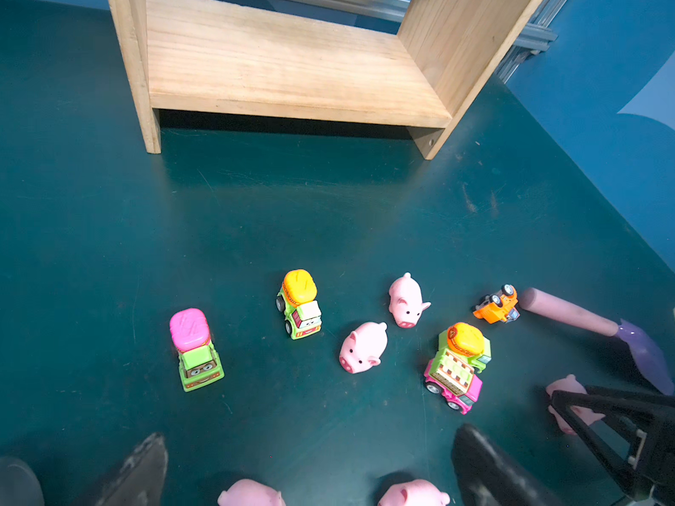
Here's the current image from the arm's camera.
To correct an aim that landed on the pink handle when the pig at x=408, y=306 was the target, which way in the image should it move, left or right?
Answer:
left
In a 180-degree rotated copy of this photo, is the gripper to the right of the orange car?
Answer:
yes
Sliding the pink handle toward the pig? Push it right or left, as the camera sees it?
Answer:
left
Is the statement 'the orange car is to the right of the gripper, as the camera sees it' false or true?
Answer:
true
